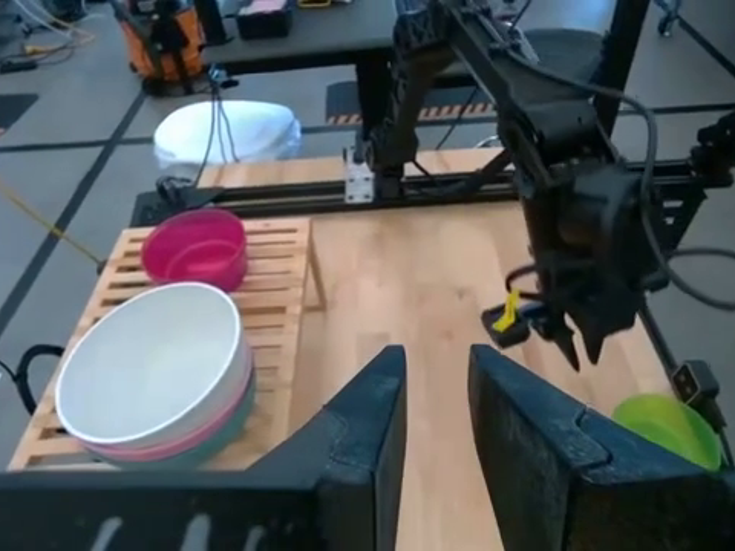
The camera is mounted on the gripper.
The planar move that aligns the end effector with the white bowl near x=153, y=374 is 0.226 m left and 0.174 m down.
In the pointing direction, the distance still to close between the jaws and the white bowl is 0.288 m.
